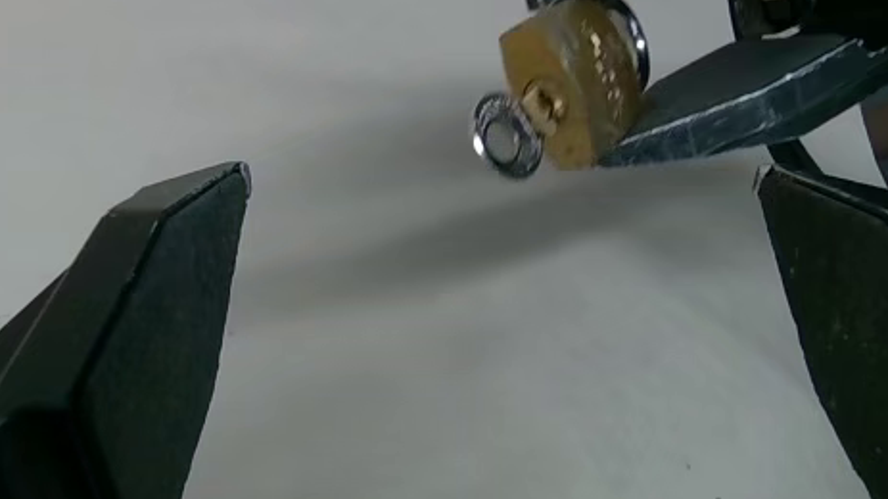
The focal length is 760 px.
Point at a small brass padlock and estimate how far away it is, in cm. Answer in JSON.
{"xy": [576, 58], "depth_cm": 11.4}
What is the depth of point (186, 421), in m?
0.08
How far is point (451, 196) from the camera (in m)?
0.26
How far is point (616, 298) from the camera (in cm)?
26.4
